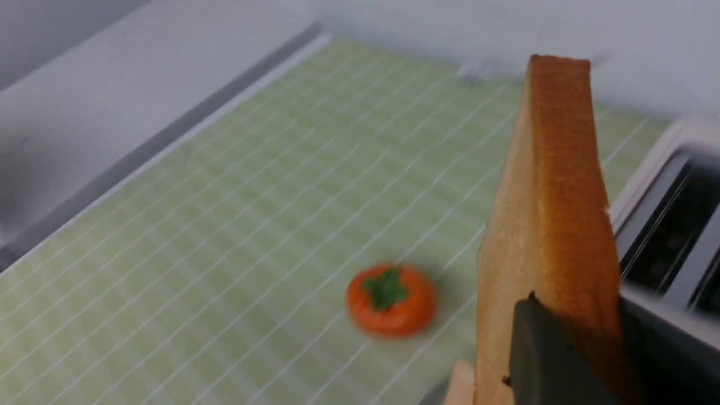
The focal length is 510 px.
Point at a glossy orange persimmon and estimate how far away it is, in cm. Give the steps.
Position in the image: (391, 300)
Opposite edges: (346, 299), (436, 299)
Span in the image = 436 − 346 = 90 px
Real span ≈ 9.3 cm
Depth = focal length × real span ÷ span in the image = 510 × 9.3 ÷ 90 = 52.7 cm
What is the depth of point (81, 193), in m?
0.897
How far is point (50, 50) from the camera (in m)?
1.277
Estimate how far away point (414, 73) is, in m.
0.856
